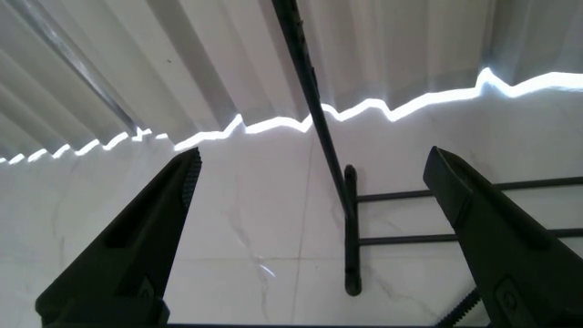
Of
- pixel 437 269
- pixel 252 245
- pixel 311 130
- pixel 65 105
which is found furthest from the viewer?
pixel 65 105

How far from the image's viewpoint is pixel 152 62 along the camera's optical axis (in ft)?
3.60

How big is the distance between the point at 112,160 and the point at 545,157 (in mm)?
1661

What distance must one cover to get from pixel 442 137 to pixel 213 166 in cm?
83.3

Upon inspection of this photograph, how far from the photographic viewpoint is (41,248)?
118.6 cm

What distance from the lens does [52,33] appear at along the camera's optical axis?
1.10 meters

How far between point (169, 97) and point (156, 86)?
0.07 metres

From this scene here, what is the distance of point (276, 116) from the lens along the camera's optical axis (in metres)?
1.21

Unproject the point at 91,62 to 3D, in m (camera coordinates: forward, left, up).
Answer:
(1.178, 0.766, 0.410)

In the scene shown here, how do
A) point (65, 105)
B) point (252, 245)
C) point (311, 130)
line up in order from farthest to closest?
point (65, 105) → point (311, 130) → point (252, 245)

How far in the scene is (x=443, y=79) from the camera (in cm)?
100.2

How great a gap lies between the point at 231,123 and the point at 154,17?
0.48 metres

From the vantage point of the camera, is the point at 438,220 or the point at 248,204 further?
the point at 248,204

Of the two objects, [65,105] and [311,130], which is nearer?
[311,130]

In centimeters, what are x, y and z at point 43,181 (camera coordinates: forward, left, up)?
(147.7, 119.9, -8.1)

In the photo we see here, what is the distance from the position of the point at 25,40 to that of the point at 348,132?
50.56 inches

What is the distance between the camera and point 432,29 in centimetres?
87.2

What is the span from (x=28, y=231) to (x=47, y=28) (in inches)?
33.07

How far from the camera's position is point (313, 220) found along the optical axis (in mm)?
912

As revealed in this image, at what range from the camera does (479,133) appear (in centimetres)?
92.4

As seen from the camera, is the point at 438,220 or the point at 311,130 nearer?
the point at 438,220

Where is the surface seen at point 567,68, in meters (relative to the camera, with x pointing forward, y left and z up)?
(0.907, -0.876, 0.300)

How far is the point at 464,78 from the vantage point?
0.99 m
